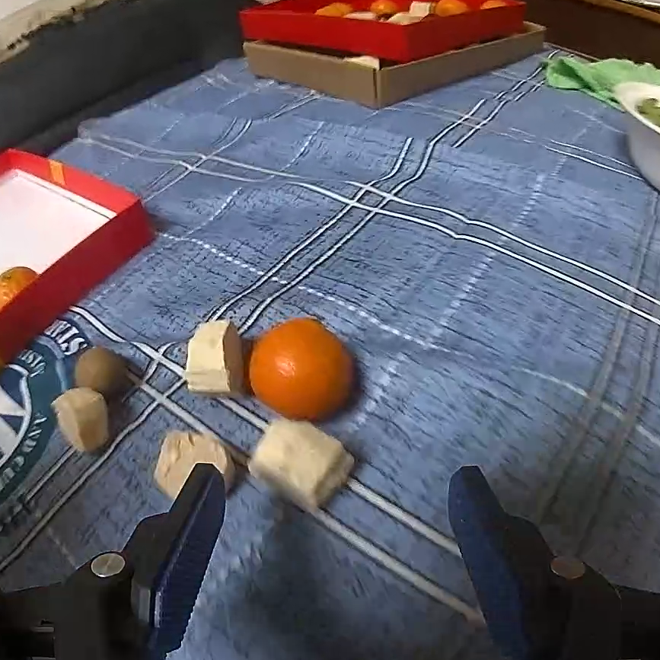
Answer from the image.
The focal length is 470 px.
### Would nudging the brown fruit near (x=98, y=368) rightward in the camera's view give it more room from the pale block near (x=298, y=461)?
no

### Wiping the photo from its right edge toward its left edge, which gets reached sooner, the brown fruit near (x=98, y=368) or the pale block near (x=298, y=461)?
the pale block

